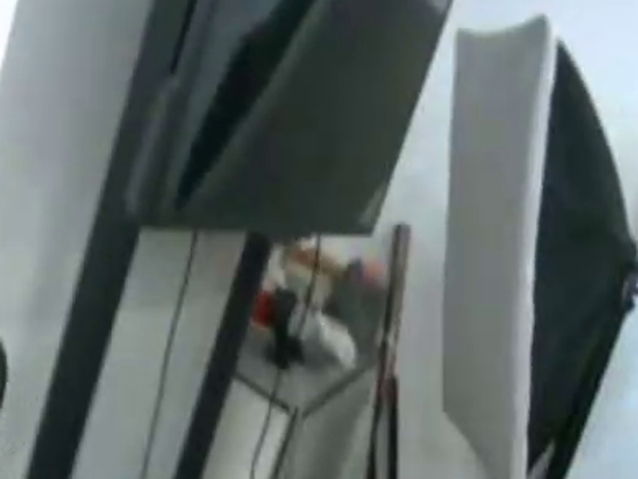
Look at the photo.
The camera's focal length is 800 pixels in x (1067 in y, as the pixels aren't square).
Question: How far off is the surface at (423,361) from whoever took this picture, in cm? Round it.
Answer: Around 258 cm

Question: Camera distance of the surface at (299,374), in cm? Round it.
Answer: Around 198 cm

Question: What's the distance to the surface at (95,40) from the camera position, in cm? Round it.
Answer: Around 88 cm

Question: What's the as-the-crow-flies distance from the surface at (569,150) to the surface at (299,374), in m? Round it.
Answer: Around 0.78 m

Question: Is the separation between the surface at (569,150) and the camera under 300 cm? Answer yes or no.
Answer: Yes

